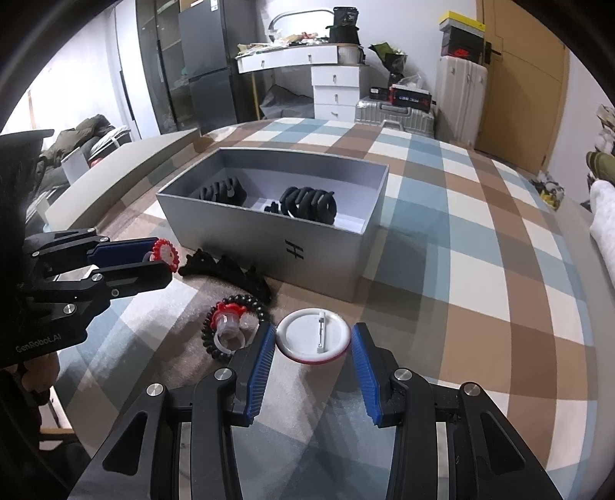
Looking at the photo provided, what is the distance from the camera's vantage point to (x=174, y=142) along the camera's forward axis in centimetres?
35.2

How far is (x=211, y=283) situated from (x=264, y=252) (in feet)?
0.195

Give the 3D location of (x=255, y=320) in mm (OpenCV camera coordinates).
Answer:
(-42, 38, 161)

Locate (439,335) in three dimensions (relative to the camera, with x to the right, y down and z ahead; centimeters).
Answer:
(8.8, 4.9, 14.7)

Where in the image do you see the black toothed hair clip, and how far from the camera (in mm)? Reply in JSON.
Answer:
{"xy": [231, 271], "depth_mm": 178}

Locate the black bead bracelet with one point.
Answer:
(210, 331)

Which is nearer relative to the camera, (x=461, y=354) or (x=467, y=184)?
(x=461, y=354)

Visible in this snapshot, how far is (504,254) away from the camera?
0.195 metres

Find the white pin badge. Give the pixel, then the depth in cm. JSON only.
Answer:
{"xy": [314, 335], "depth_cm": 12.3}

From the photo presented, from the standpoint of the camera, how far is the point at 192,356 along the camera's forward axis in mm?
143

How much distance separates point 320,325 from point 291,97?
7.173 ft

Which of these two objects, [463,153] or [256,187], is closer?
[256,187]

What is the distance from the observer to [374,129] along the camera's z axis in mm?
443

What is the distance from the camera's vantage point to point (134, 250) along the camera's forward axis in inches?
5.04

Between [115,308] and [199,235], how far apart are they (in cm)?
11.8

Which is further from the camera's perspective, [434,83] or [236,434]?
[434,83]

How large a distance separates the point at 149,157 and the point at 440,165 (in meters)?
0.505

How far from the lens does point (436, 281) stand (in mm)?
178

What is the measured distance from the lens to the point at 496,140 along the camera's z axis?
1.350 m

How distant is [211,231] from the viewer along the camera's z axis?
0.570ft
